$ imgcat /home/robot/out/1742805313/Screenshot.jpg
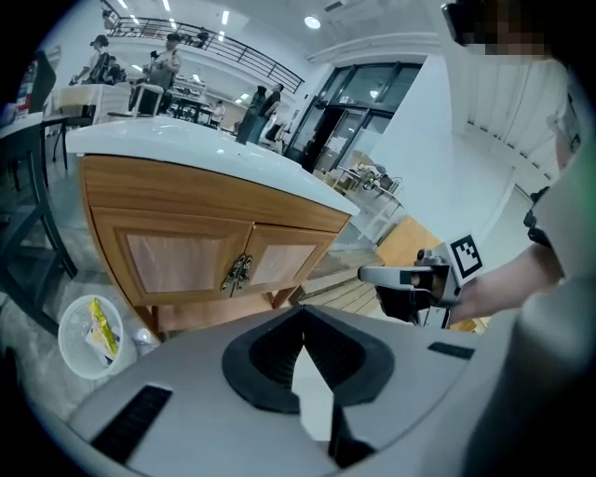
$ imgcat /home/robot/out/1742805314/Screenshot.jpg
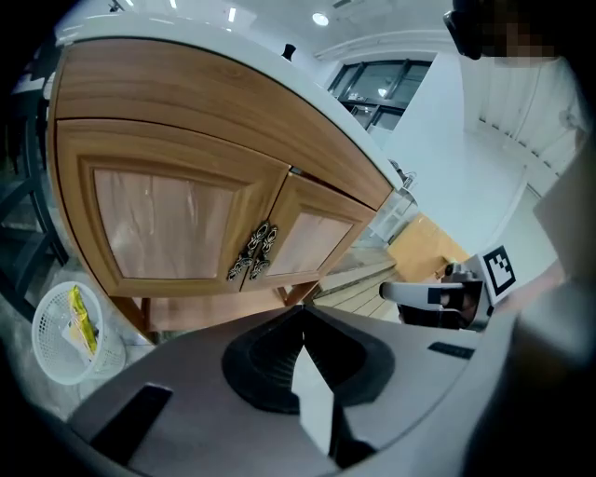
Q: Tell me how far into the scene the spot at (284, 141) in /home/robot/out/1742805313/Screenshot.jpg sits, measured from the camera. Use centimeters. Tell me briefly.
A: The depth is 424.9 centimetres.
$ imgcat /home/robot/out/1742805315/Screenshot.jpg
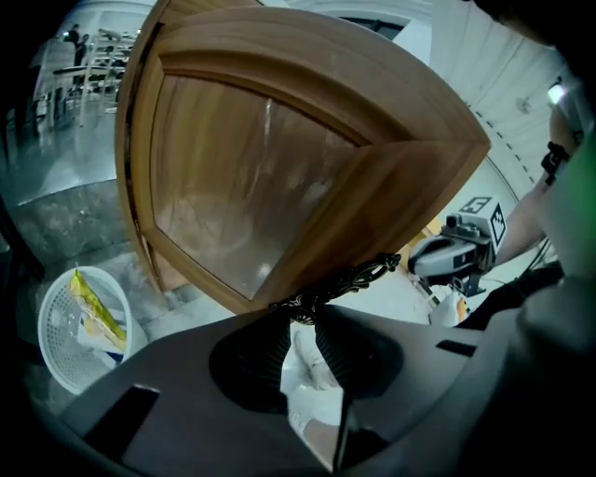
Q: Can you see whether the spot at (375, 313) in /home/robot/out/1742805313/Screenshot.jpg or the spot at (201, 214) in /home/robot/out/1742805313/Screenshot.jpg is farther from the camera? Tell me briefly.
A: The spot at (375, 313) in /home/robot/out/1742805313/Screenshot.jpg, I'd say.
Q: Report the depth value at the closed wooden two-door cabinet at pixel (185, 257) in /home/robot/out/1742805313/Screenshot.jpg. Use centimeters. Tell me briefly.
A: The camera is 22.8 centimetres from the closed wooden two-door cabinet at pixel (185, 257) in /home/robot/out/1742805313/Screenshot.jpg.
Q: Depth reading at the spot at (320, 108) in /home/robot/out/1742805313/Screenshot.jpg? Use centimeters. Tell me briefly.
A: Roughly 356.6 centimetres.
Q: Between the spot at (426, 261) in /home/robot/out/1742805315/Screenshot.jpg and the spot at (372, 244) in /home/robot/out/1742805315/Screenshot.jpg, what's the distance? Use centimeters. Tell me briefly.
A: About 13.0 centimetres.
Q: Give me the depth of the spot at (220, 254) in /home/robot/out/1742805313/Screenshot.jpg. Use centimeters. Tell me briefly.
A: Approximately 26.8 centimetres.
